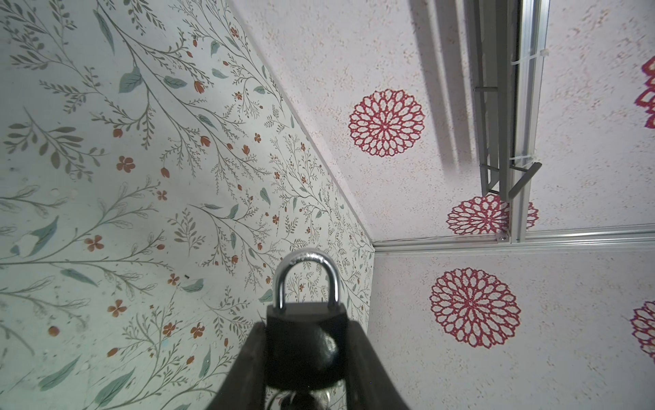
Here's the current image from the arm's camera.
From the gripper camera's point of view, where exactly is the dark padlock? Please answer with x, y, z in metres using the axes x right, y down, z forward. [-0.001, 0.043, 0.085]
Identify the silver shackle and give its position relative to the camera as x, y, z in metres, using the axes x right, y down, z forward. [-0.002, 0.020, 0.092]
